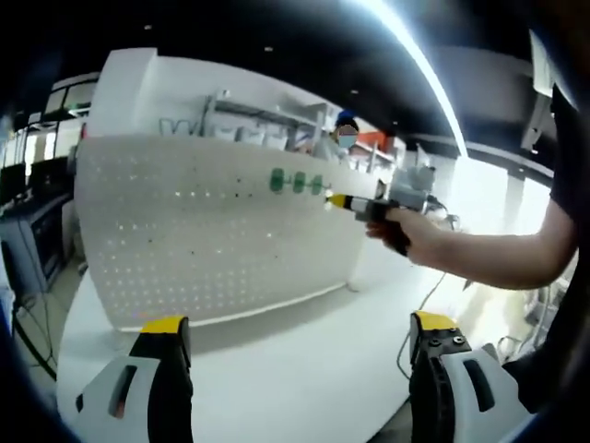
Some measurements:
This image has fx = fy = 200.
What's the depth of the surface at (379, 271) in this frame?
76.6 cm.
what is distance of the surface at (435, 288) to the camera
65.4 cm.
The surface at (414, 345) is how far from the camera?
7.3 cm.
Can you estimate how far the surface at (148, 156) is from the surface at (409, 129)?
492.4 cm.
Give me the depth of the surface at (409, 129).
364.0 cm.
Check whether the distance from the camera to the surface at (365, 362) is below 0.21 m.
No.
